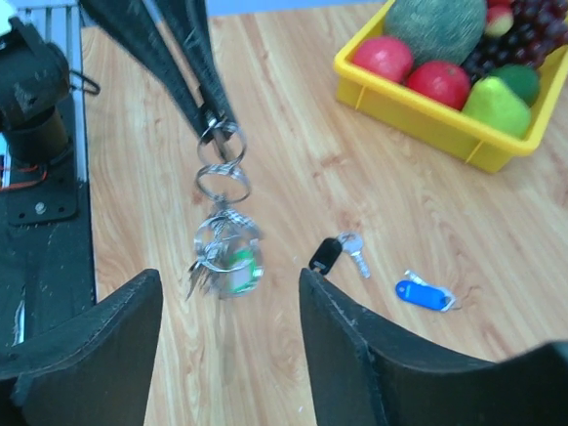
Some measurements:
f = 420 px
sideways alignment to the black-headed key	106 mm right
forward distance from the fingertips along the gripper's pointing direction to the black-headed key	182 mm
